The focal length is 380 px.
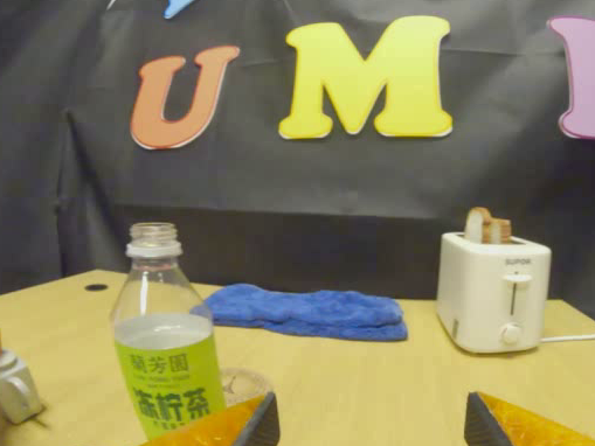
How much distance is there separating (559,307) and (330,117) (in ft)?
2.057

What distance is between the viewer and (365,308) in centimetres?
58.6

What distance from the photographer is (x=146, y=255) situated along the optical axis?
0.695 ft

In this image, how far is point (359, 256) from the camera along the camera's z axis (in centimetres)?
71.9

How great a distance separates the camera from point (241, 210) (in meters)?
0.797

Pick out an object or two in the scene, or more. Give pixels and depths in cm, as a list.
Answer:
- wall [376,190]: 69.7 cm

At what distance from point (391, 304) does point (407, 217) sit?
188mm

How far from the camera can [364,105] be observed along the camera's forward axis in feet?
2.327

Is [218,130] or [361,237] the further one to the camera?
[218,130]

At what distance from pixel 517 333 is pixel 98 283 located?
0.908 m

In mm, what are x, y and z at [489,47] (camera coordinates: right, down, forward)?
(364, -415, 607)

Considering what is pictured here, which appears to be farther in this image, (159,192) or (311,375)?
(159,192)

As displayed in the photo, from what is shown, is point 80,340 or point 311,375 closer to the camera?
point 311,375

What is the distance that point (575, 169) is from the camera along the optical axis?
0.540 meters

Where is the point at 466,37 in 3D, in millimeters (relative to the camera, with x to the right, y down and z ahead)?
(325, -444, 627)

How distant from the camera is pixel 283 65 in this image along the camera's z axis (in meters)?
0.781

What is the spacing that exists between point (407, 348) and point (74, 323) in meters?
0.571

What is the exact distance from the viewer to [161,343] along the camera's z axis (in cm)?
18.8
